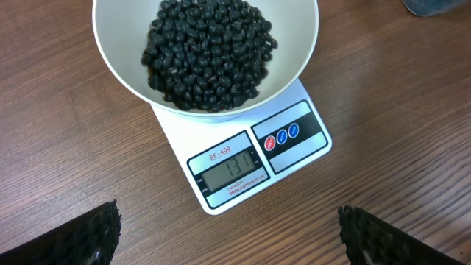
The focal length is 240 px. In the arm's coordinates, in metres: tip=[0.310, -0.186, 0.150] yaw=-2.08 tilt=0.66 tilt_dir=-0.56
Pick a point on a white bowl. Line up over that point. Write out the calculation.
White bowl: at (123, 17)
Going straight down, the gripper lands at: (229, 197)
Offset right in the image ~ -0.094 m
Offset up in the image ~ 0.150 m
Image right, in the arm's axes = (cos(yaw), sin(yaw)) = (cos(-2.08), sin(-2.08)) = (-0.487, -0.873)
Image up, in the arm's axes = (-sin(yaw), cos(yaw)) = (0.873, -0.487)
Move = offset right * image right + offset up * image up = -0.094 * (-0.487, -0.873) + 0.150 * (0.873, -0.487) = (0.177, 0.009) m
New position = tip + move = (0.310, -0.186) + (0.177, 0.009) = (0.487, -0.177) m
Distance to move = sqrt(0.177**2 + 0.009**2) = 0.177 m
Already lined up (within 0.02 m)? 0.177 >= 0.02, so no
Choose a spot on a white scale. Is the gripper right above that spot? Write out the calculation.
White scale: at (238, 154)
Going straight down, the gripper lands at: (229, 197)
Offset right in the image ~ 0.007 m
Offset up in the image ~ 0.042 m
Image right, in the arm's axes = (cos(yaw), sin(yaw)) = (cos(-2.08), sin(-2.08)) = (-0.487, -0.873)
Image up, in the arm's axes = (-sin(yaw), cos(yaw)) = (0.873, -0.487)
Move = offset right * image right + offset up * image up = 0.007 * (-0.487, -0.873) + 0.042 * (0.873, -0.487) = (0.033, -0.027) m
New position = tip + move = (0.310, -0.186) + (0.033, -0.027) = (0.343, -0.213) m
Distance to move = sqrt(0.033**2 + (-0.027)**2) = 0.043 m
Lined up (within 0.02 m)? 0.043 >= 0.02, so no
